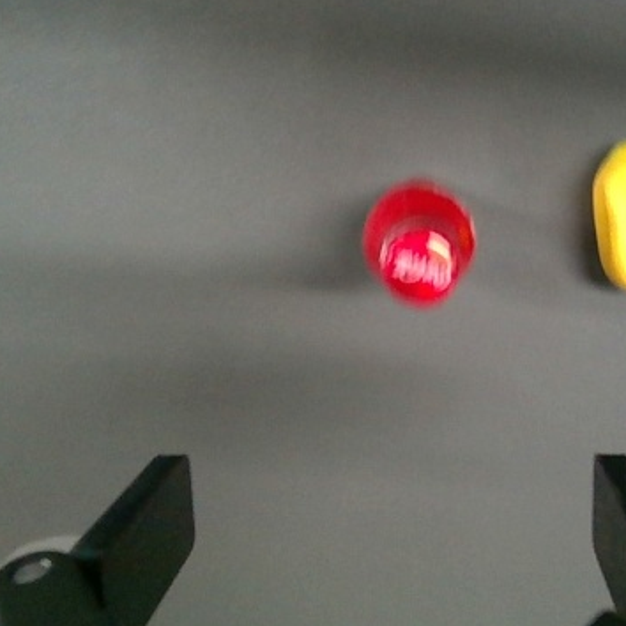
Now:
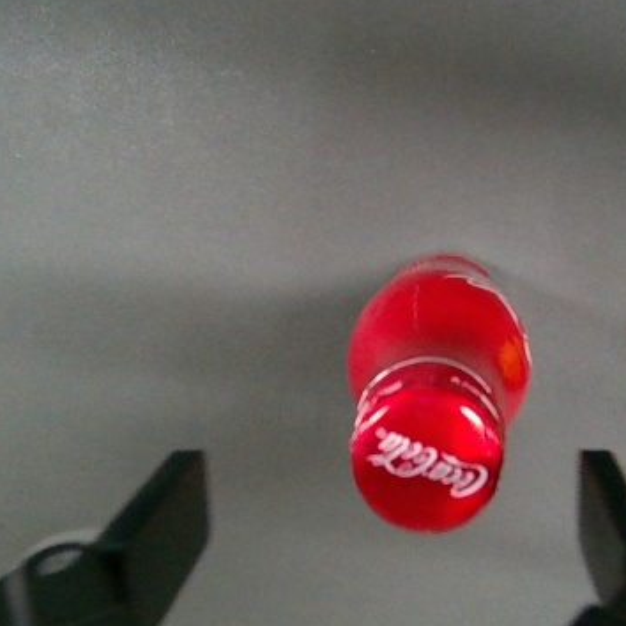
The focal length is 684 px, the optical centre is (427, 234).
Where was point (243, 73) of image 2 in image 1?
[257, 54]
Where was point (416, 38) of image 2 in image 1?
[384, 21]
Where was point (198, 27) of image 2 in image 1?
[220, 20]
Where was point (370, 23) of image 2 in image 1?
[349, 12]
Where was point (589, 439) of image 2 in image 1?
[524, 303]
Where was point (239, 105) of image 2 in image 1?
[256, 78]
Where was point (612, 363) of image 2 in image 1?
[537, 249]
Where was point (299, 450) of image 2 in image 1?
[319, 326]
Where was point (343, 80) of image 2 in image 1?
[332, 55]
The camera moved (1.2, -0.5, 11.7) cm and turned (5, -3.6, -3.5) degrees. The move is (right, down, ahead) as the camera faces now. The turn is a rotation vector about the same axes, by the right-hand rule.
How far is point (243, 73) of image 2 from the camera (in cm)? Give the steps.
In image 1: (257, 54)
Lens distortion: small
Corrected for the turn = (257, 54) rotated by (-5, 3.6, 3.5) degrees = (314, 110)
Parallax in x = 314 − 243 = 71 px
Pixels from centre = 314 − 427 = -113 px
Depth = (focal length × move right − pixels from centre × move ahead) / parallax = (684 × 1.2 − (-113) × 11.7) / 71 = (820.8 − (-1322.1)) / 71 = 2142.9 / 71 = 30.2 cm
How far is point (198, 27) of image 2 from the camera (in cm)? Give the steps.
In image 1: (220, 20)
Lens distortion: small
Corrected for the turn = (220, 20) rotated by (-5, 3.6, 3.5) degrees = (281, 76)
Parallax in x = 281 − 198 = 83 px
Pixels from centre = 281 − 427 = -146 px
Depth = (focal length × move right − pixels from centre × move ahead) / parallax = (684 × 1.2 − (-146) × 11.7) / 83 = (820.8 − (-1708.2)) / 83 = 2529 / 83 = 30.5 cm
